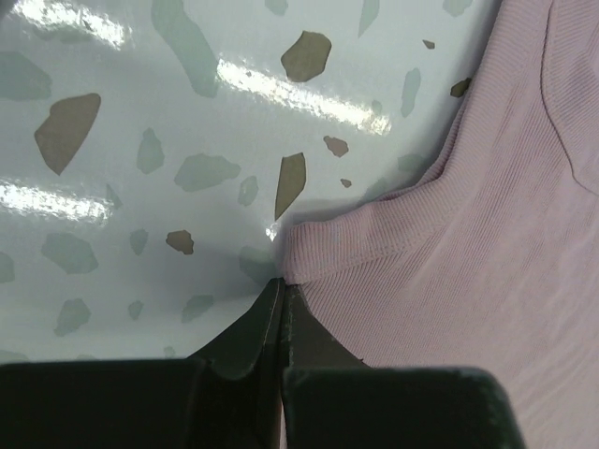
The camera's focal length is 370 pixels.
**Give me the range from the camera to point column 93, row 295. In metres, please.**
That's 0.13 metres.

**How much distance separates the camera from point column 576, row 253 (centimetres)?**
21 centimetres.

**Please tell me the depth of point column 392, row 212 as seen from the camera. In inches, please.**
6 inches from the camera.

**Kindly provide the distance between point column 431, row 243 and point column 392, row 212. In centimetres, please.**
Around 3 centimetres.

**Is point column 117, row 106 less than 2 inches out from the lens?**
no

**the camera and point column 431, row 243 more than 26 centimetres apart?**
no

